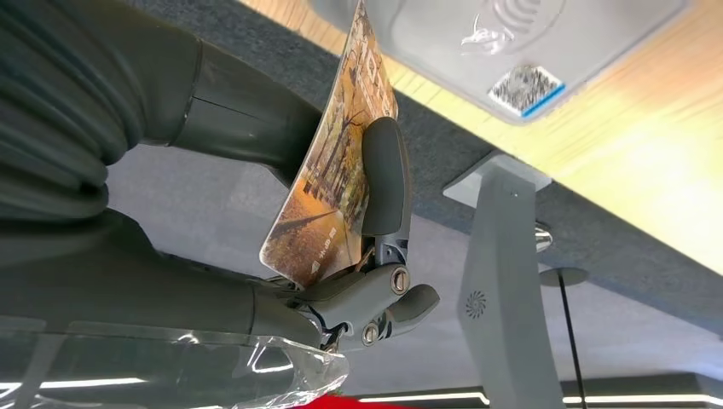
does the surface at x=420, y=196 sit further than 7 feet away from the lens
=> No.
